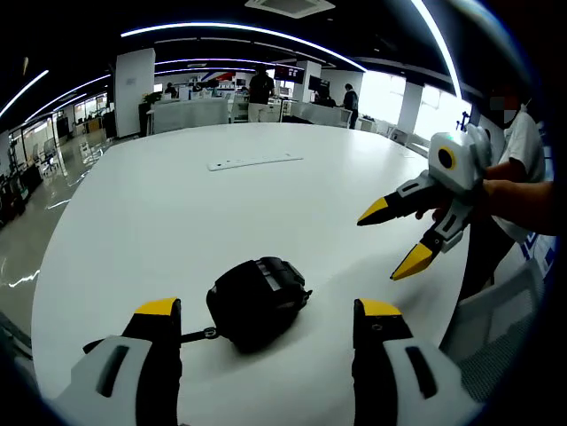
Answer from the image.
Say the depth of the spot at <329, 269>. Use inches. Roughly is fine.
10 inches
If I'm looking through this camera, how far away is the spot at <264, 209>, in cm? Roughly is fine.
34 centimetres
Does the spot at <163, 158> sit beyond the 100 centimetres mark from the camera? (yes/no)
no
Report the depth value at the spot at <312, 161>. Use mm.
581 millimetres
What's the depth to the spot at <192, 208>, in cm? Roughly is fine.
32 centimetres
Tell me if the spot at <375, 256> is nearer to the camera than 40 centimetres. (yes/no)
yes
